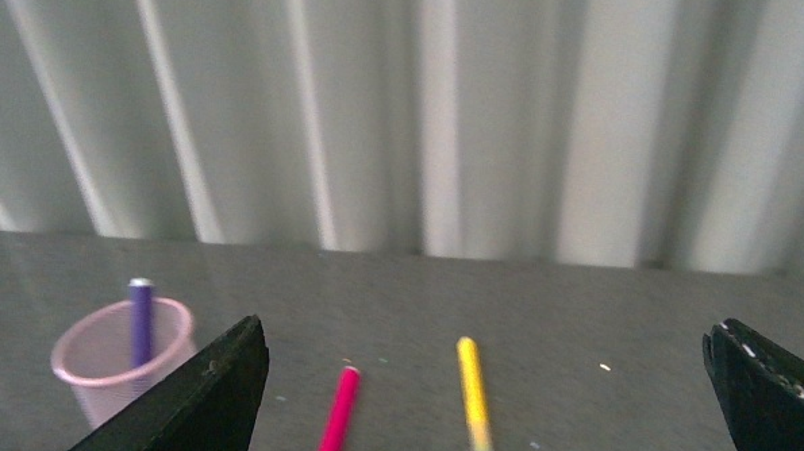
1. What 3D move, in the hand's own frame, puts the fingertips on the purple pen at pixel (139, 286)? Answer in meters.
It's 0.230 m to the left, 0.181 m down and 0.245 m forward in the gripper's frame.
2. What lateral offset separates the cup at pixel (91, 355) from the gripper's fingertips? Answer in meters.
I'd say 0.253 m to the left.
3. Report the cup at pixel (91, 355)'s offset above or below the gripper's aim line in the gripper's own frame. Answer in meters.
For the arm to point straight at the cup at pixel (91, 355), its up/down shift in the gripper's own frame is 0.210 m down.
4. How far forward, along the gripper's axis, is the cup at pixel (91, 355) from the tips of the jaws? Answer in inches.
Around 8.0 in to go.
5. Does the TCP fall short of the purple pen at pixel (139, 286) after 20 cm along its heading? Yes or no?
yes
